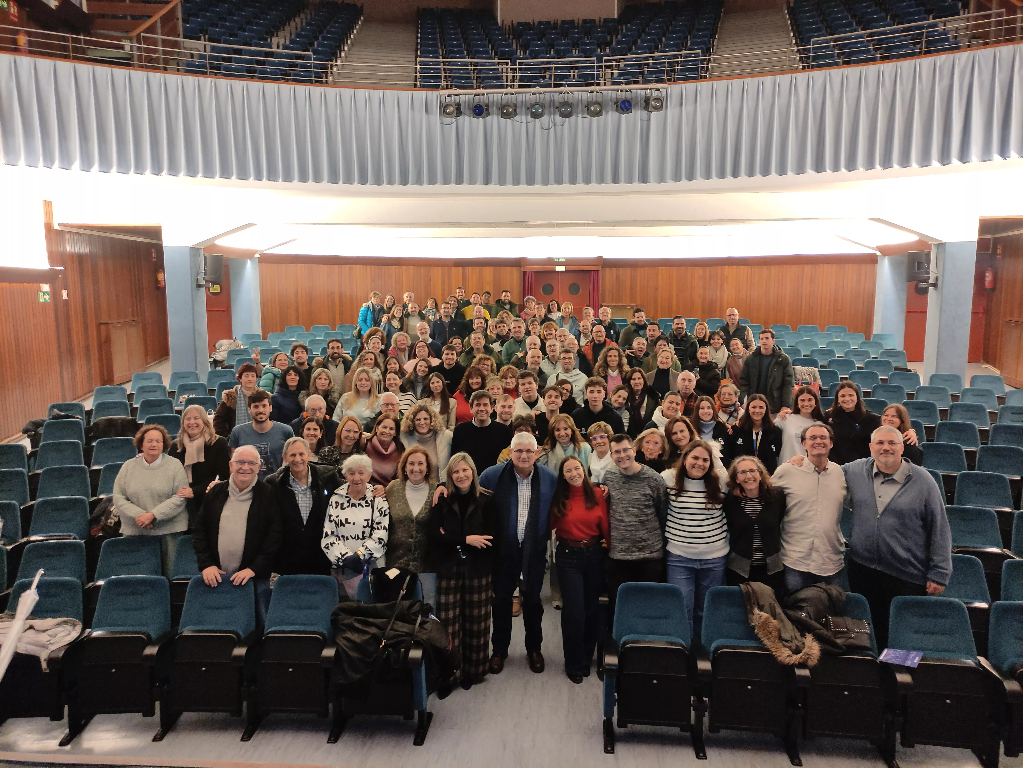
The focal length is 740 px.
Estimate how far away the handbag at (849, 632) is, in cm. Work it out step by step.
Edges: (822, 623), (868, 625)
True size ≈ 28.3 cm
Apparent size = √((868 - 822)² + (625 - 623)²) = 46 px
Depth = focal length × true size / apparent size = 740 × 28.3 / 46 = 455.3 cm
